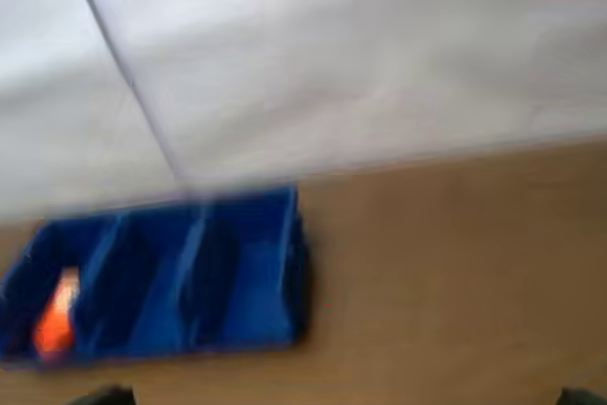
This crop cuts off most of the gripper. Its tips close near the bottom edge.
the blue plastic three-compartment tray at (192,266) left or right of hand: left
forward gap from the fingertips along the gripper's pointing direction to the blue plastic three-compartment tray: 11.3 inches
